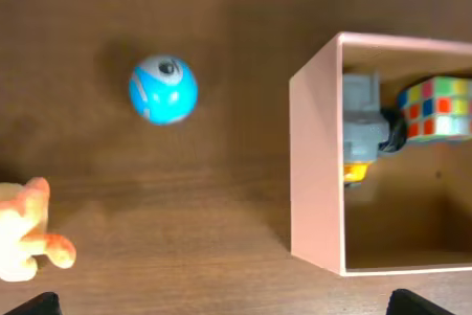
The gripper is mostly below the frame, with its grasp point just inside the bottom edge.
> With depth held fixed, what translation aligns the gripper with the blue ball at [162, 84] in m? Format: JSON Positive means left and down.
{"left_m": 0.055, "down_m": -0.026}
> Need to align with the coloured puzzle cube at [442, 104]: what's my horizontal and vertical correction in m? Format: JSON Count left and down as positive.
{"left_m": -0.208, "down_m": -0.002}
> how far in front of the tool tip is the coloured puzzle cube at [442, 104], along the approach
(Unit: m) Format: JSON
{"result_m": 0.261}
